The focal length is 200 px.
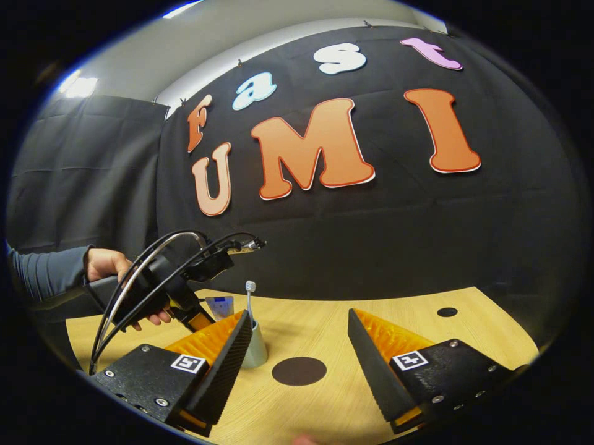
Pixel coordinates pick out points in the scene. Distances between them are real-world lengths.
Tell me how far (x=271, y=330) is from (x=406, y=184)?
1.731ft

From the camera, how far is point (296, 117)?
53.8cm

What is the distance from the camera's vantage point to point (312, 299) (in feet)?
1.985

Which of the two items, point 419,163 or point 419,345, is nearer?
point 419,345

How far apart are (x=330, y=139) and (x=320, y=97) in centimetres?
18.1

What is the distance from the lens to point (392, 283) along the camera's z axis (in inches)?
18.81

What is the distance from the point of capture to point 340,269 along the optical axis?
0.546 metres

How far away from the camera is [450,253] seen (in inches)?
15.30

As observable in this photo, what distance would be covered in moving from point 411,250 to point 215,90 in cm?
114.3

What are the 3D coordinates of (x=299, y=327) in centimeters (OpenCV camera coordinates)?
(0.7, 29.2, 42.8)

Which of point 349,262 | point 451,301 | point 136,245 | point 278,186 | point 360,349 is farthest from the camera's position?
point 136,245

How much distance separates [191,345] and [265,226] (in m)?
0.580

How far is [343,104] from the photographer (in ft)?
1.514

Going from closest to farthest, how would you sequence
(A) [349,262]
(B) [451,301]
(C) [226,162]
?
(B) [451,301] < (A) [349,262] < (C) [226,162]

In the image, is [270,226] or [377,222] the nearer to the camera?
[377,222]

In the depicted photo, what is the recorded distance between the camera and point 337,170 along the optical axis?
1.659ft

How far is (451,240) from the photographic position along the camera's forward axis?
38.4 cm

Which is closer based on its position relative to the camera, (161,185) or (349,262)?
(349,262)

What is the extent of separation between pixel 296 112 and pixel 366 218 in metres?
0.426

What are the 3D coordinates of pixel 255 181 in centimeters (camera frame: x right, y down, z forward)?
(-14.1, -15.9, 65.4)

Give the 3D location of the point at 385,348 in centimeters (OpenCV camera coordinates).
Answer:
(4.9, 7.8, 8.0)

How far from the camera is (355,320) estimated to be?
12.4cm

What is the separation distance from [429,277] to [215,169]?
874 millimetres
